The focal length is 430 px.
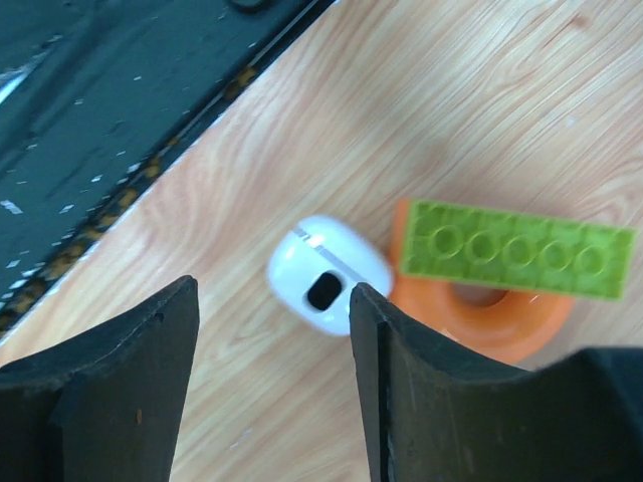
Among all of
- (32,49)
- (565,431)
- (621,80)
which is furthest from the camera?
(621,80)

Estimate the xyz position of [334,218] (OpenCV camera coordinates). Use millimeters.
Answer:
(5, -11, 207)

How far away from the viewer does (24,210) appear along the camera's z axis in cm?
18.9

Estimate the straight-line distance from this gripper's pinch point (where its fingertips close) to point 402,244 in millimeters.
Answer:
66

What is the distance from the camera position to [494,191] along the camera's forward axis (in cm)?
21.6

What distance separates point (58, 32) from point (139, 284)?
0.387 ft

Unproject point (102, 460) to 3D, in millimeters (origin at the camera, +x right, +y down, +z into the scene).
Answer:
(-39, 39, 74)

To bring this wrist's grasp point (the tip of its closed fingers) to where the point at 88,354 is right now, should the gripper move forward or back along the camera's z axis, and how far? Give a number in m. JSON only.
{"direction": "back", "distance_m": 0.067}

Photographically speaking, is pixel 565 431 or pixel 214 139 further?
pixel 214 139

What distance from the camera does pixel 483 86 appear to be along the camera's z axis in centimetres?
21.0

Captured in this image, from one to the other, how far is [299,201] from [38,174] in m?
0.122

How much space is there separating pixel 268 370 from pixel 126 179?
0.376 ft

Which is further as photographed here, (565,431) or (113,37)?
(113,37)

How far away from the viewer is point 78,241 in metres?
0.195

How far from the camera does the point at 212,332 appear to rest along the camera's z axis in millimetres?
207

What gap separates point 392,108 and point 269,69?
0.060 m

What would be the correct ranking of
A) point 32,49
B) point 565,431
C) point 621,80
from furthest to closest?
point 621,80 → point 32,49 → point 565,431

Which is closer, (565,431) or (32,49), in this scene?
(565,431)

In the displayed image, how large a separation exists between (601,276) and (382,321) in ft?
0.447

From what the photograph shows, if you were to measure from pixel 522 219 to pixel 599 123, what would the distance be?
0.076m

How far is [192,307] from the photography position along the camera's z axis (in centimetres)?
14.1

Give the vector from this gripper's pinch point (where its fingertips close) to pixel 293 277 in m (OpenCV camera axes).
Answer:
(0.004, 0.000, 0.051)

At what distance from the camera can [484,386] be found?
0.159ft

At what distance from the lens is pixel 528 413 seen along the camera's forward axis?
46mm

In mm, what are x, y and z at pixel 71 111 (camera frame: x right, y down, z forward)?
(-114, -59, 187)

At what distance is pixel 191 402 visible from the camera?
209mm

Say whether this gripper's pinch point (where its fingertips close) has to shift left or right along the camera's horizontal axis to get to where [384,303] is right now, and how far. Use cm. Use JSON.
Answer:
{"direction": "right", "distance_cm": 3.4}
